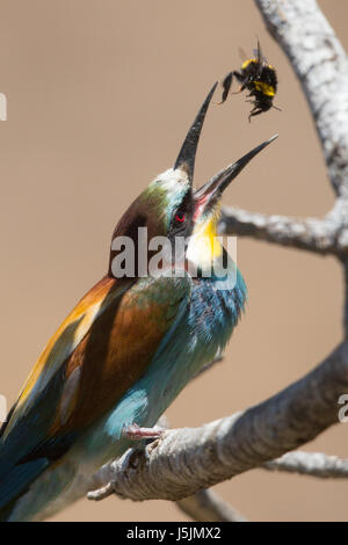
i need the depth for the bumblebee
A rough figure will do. Roughly 19 inches.
